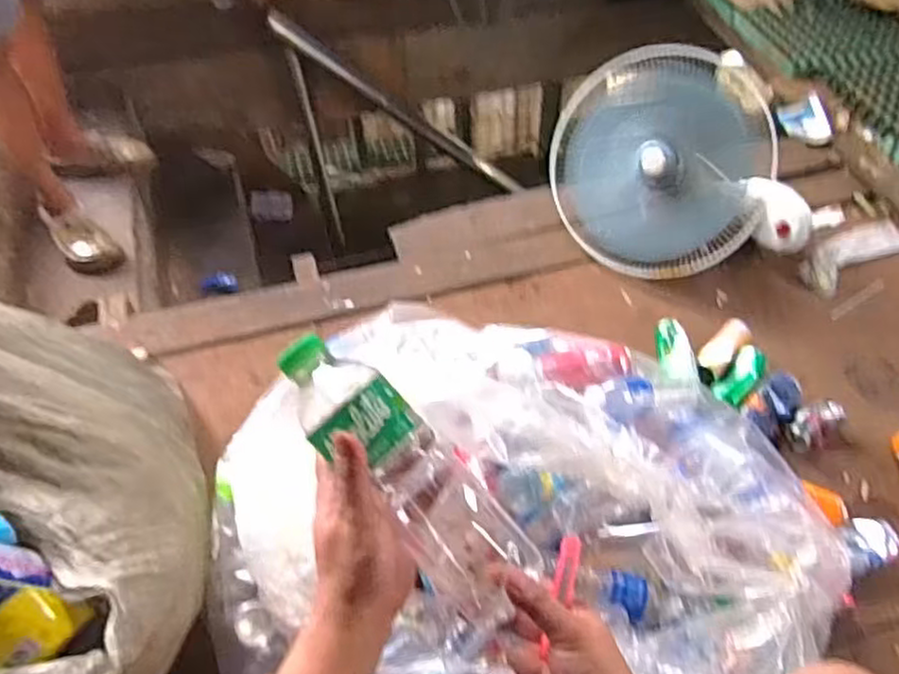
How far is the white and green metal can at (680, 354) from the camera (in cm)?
131.9
